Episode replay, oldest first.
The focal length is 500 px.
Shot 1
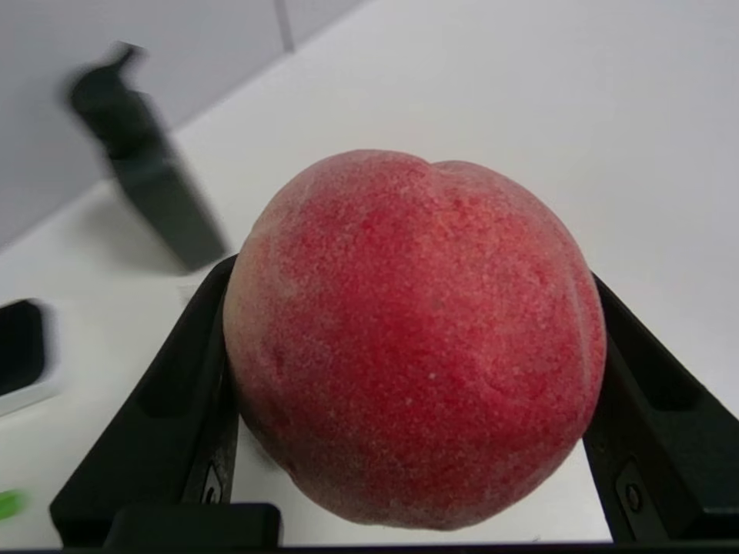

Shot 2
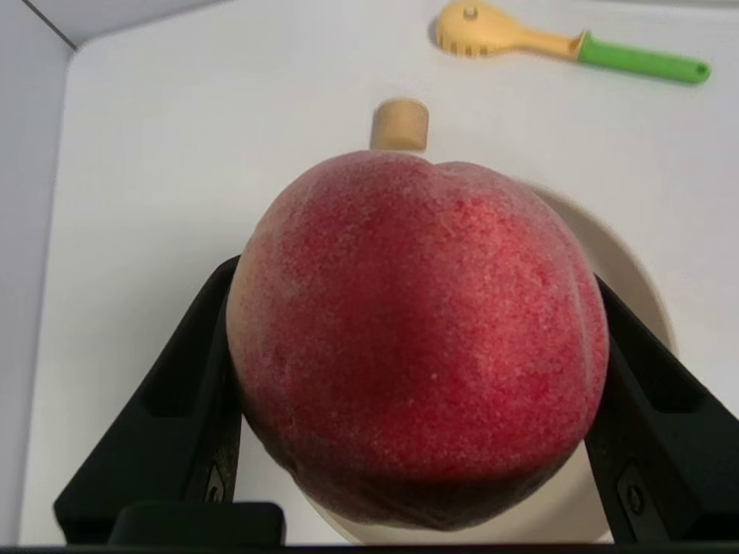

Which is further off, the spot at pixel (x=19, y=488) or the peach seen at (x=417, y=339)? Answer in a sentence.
Out of the spot at pixel (x=19, y=488) and the peach seen at (x=417, y=339), the one further from the camera is the spot at pixel (x=19, y=488).
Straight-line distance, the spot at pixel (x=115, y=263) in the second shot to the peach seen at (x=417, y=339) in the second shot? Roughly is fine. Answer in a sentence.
Between the spot at pixel (x=115, y=263) in the second shot and the peach seen at (x=417, y=339) in the second shot, the distance is 35 centimetres.
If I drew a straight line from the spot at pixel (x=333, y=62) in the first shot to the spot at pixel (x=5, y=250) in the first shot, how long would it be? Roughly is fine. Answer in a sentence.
The distance separating the spot at pixel (x=333, y=62) in the first shot and the spot at pixel (x=5, y=250) in the first shot is roughly 31 centimetres.
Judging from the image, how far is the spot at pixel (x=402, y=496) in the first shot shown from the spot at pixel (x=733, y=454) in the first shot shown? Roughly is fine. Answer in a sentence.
The straight-line distance between the spot at pixel (x=402, y=496) in the first shot shown and the spot at pixel (x=733, y=454) in the first shot shown is 5 centimetres.
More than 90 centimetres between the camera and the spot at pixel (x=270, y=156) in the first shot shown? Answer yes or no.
no
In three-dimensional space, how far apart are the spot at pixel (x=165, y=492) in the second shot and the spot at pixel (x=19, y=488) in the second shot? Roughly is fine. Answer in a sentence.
The 3D distance between the spot at pixel (x=165, y=492) in the second shot and the spot at pixel (x=19, y=488) in the second shot comes to 35 centimetres.
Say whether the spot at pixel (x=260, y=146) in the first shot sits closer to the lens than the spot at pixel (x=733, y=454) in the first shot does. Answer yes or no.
no
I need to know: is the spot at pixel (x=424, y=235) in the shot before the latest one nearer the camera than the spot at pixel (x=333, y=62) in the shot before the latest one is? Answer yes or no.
yes
